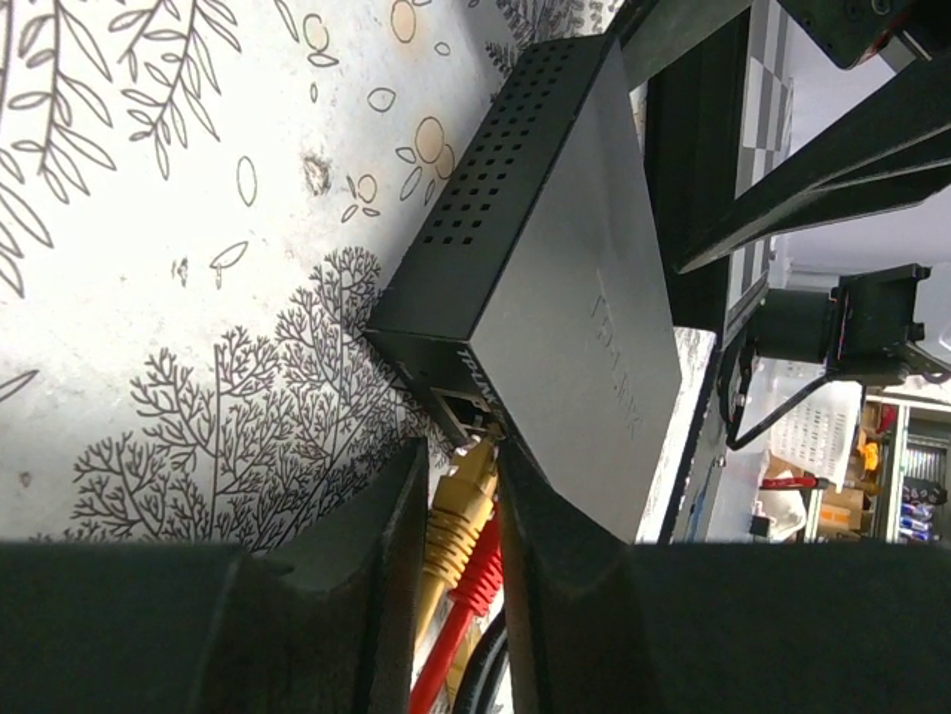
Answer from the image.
Q1. Work out how far the gripper fingertips are from the black switch at (566, 283). No need to be exact.
A1. 5 centimetres.

